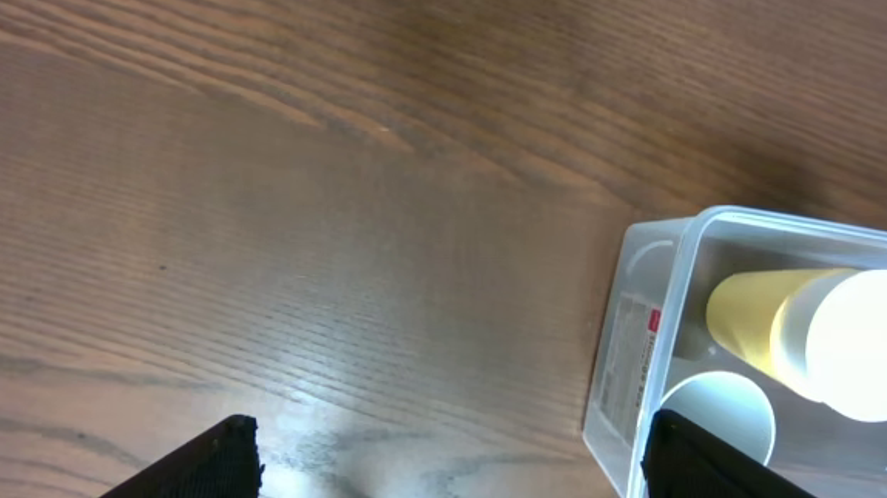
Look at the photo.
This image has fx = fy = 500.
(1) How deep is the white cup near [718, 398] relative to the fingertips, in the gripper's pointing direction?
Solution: approx. 14.9cm
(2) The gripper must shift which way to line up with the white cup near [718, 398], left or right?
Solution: right
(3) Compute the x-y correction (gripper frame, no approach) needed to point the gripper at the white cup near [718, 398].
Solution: right by 15.7cm, down by 12.2cm
